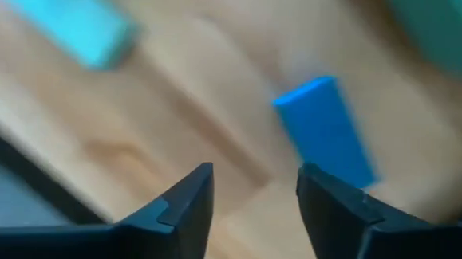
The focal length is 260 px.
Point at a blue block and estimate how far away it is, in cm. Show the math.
Location: (310, 107)
Edges: (297, 150), (354, 127)
Span in pixels = √((354 - 297)² + (150 - 127)²) = 61 px
Physical span ≈ 3.0 cm
Depth = focal length · physical span / span in pixels = 260 · 3.0 / 61 = 12.8 cm
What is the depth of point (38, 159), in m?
0.160
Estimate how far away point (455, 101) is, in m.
0.137
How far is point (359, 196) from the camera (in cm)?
7.3
